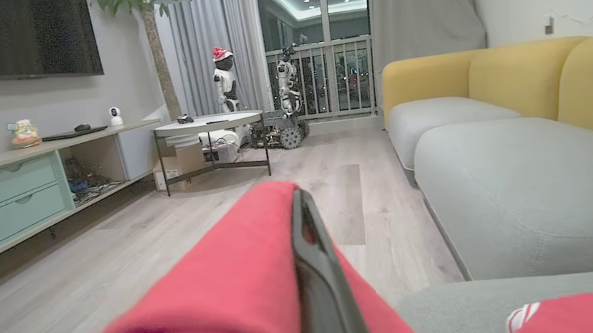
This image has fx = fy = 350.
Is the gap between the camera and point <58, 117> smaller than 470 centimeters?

Yes.

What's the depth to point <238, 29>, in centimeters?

372.1

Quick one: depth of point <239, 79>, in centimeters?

385.4

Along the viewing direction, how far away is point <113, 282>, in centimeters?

137.6

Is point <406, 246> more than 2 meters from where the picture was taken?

No.

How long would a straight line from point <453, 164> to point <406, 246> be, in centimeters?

37.3

